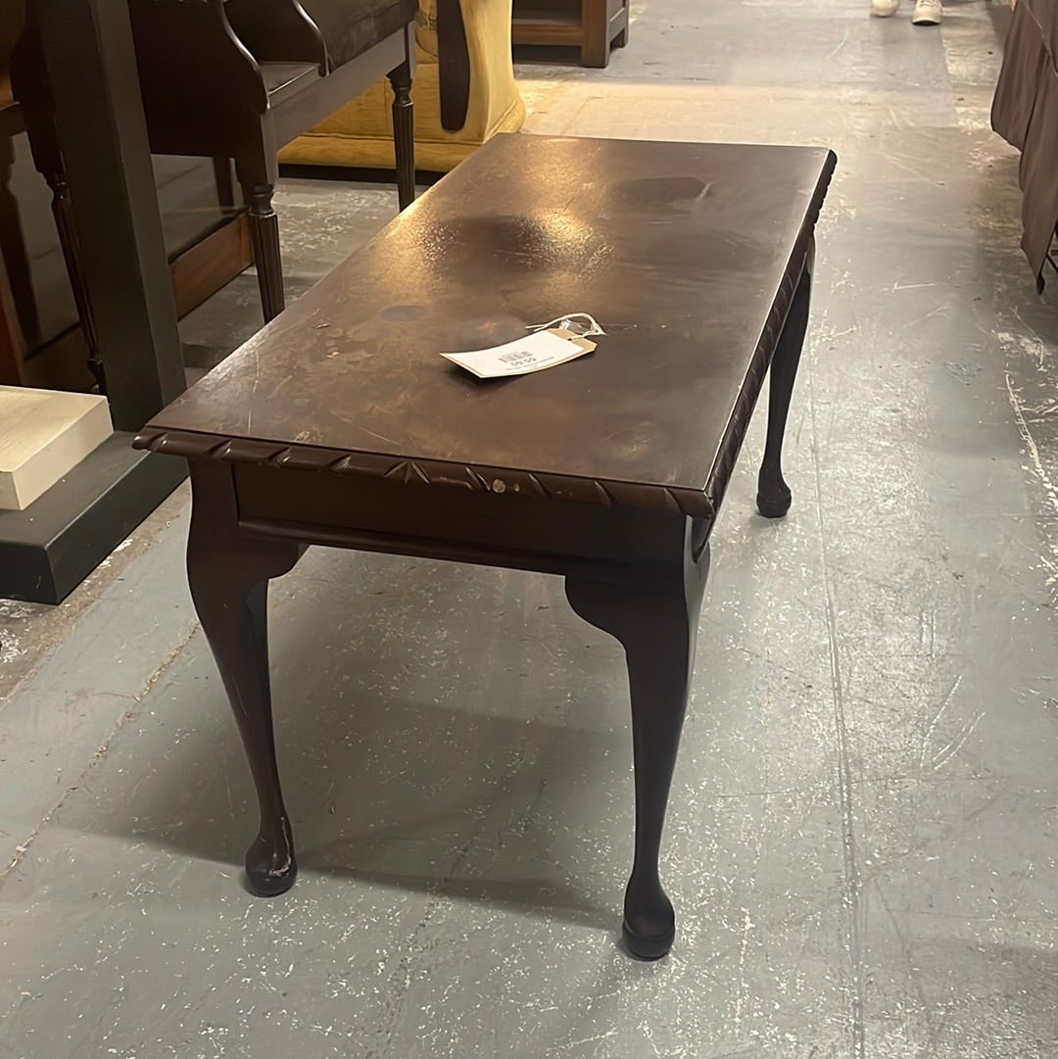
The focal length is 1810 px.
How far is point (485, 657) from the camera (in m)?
2.048
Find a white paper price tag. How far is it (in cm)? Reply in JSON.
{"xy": [523, 354], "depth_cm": 160.8}
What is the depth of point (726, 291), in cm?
173.6
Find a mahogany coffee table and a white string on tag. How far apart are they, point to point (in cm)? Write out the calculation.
Mahogany coffee table: pixel (518, 441), depth ≈ 147.9 cm
White string on tag: pixel (572, 325), depth ≈ 167.5 cm
Gap across the image ≈ 12.7 cm
Depth gap = 167.5 − 147.9 = 19.6 cm
Straight-line distance = √(gap across the image² + depth gap²) = √(12.7² + 19.6²) = 23.4 cm
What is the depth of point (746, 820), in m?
1.807
